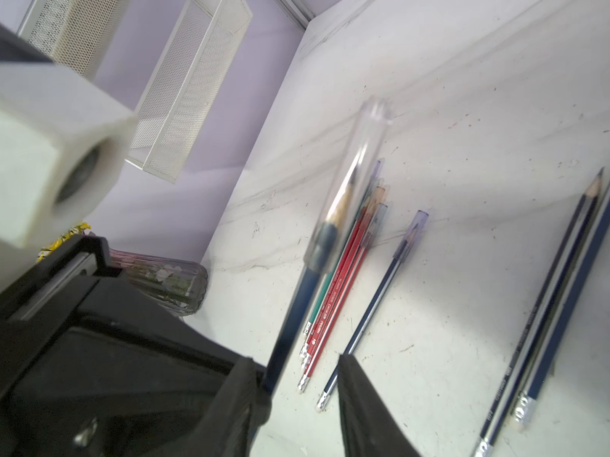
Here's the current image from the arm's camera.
Pixel (x=386, y=73) and the cover at (x=352, y=178): distance?
approx. 34.0cm
Pixel (x=23, y=415) and pixel (x=513, y=340): distance?
approx. 23.3cm
Pixel (x=179, y=63) and pixel (x=585, y=392): distance?
approx. 62.8cm
Pixel (x=511, y=343) and pixel (x=50, y=69): distance?
approx. 24.3cm
